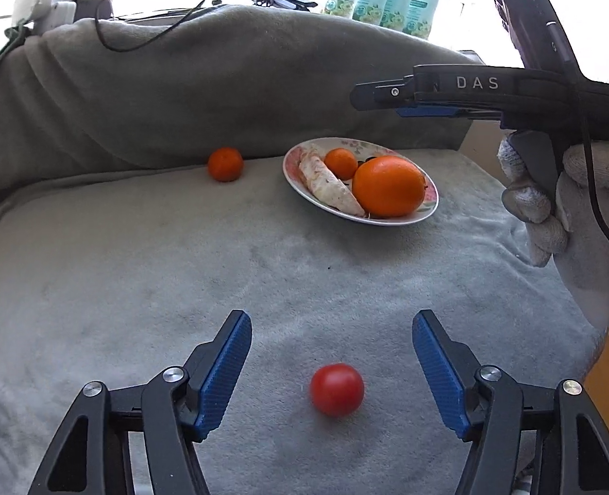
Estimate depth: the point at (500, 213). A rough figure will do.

By my estimate, the point at (500, 213) is 362 mm from the camera.

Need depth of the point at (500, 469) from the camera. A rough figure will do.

The depth of the point at (500, 469) is 38 mm.

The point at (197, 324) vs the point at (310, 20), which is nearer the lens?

Measured from the camera, the closer of the point at (197, 324) and the point at (310, 20) is the point at (197, 324).

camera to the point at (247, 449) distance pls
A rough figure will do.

The camera is separated from the point at (247, 449) by 139 mm.

